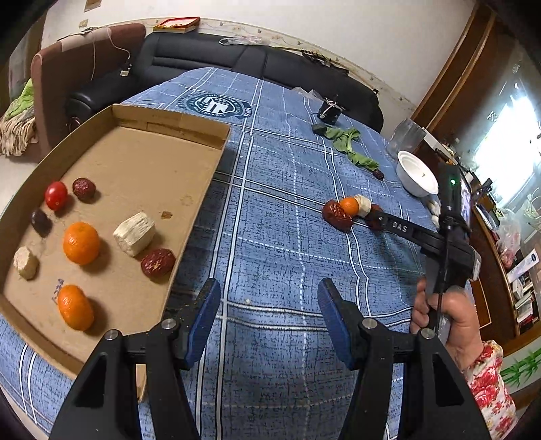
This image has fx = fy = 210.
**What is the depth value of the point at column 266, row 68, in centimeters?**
101 centimeters.

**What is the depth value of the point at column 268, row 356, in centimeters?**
14 centimeters.

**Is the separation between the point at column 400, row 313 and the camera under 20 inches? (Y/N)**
Y.

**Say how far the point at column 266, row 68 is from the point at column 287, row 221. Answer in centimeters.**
124 centimeters.

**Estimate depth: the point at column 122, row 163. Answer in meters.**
0.20 meters.

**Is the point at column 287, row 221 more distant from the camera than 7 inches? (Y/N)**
Y.

